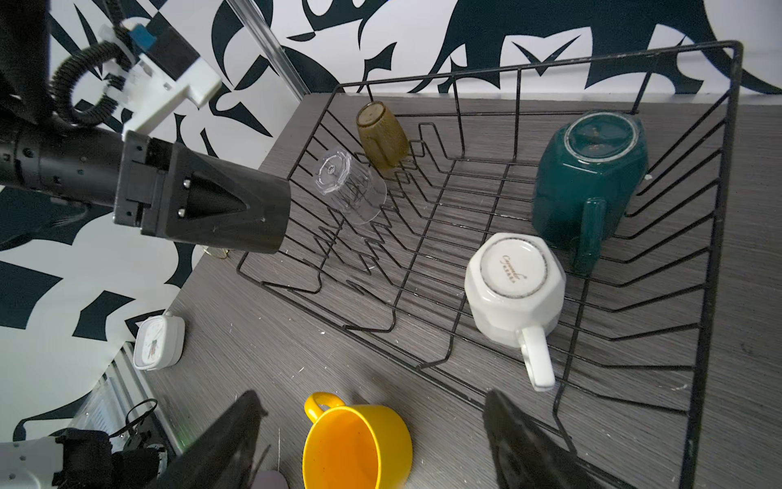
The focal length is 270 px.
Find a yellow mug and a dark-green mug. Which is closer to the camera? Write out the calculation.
Yellow mug: pixel (359, 445), depth ≈ 32.3 cm
Dark-green mug: pixel (596, 160), depth ≈ 21.3 cm
Compare the depths: 21.3 < 32.3
Closer to the camera: dark-green mug
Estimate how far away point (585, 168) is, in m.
0.217
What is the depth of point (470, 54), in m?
0.462
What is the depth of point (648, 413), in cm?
24.2
